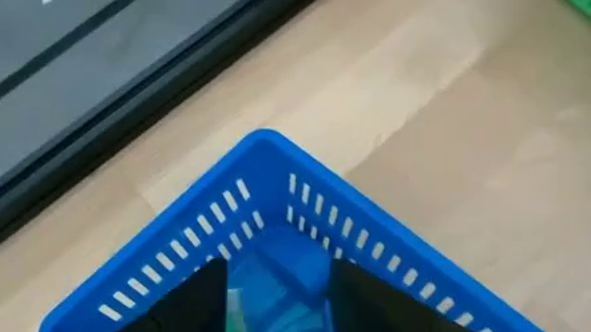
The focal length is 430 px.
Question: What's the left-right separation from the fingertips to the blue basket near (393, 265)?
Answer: Estimate: 4.7 centimetres to the right.

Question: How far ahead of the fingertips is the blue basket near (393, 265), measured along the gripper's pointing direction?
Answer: About 4.3 centimetres along the axis.

